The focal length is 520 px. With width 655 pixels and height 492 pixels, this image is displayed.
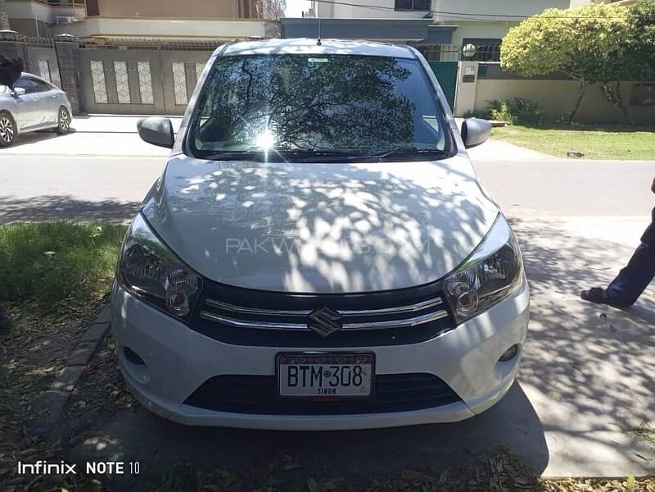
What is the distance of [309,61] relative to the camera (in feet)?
11.6

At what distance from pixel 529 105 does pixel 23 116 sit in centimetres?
1496

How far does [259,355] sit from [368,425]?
534mm

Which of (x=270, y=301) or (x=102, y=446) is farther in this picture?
(x=102, y=446)

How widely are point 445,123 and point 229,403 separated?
2.17 m

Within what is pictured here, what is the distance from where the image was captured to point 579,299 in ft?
13.6

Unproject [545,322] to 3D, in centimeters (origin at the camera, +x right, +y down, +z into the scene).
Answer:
(156, 55, 375)

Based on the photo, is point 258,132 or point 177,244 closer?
point 177,244

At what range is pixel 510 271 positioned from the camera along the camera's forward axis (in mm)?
2365

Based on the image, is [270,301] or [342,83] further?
[342,83]

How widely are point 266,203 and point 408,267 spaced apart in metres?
0.79

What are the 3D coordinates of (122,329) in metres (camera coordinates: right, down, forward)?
(-0.88, 0.36, 2.26)

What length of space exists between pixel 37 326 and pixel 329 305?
248 cm

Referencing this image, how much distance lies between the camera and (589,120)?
1830cm

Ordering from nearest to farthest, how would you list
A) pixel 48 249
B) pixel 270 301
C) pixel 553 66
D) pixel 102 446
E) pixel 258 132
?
pixel 270 301 < pixel 102 446 < pixel 258 132 < pixel 48 249 < pixel 553 66

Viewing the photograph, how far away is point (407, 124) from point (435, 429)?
1808 millimetres

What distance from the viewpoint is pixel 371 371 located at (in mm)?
2076

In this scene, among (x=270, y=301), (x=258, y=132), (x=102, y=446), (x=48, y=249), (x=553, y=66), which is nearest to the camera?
(x=270, y=301)

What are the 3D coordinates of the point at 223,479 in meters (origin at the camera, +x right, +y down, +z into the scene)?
(-0.45, 1.01, 2.28)

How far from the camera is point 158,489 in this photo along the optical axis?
2201 mm

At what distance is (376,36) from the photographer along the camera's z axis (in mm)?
22422

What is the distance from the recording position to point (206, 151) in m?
3.11

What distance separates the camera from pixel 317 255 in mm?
2197
